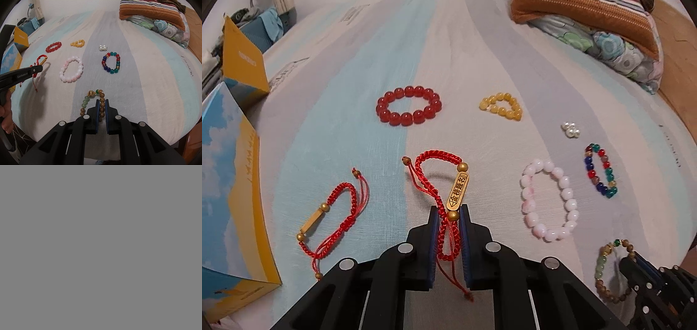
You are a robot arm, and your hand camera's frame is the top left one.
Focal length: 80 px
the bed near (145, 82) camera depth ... 16.3 centimetres
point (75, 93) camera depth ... 14.6 centimetres
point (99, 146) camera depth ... 9.5 centimetres
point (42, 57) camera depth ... 21.5 centimetres
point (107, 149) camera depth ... 9.2 centimetres
